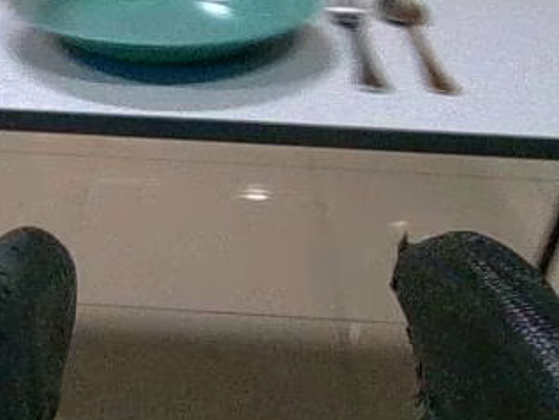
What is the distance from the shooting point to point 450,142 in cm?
41.5

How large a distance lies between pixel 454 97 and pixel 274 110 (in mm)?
115

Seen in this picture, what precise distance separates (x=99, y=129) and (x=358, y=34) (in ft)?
0.706

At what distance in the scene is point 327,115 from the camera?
1.369ft

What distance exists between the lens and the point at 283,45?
498 mm

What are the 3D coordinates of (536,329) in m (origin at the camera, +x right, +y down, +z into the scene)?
(0.025, 0.012, 0.075)

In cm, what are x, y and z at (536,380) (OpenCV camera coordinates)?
(2.4, 1.6, 7.1)

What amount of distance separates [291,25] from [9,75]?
17.9 cm

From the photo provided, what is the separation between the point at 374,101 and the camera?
0.438 m

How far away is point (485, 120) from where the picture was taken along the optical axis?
0.428 m

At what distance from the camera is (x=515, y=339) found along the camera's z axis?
76 millimetres

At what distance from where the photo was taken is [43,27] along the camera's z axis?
437 millimetres

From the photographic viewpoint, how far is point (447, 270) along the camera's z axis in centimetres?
8.9

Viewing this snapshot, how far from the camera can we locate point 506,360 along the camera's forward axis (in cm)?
7.6

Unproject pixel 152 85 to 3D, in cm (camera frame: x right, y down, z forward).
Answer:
(-7.7, -7.5, 42.7)

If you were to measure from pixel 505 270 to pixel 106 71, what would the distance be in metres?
0.388
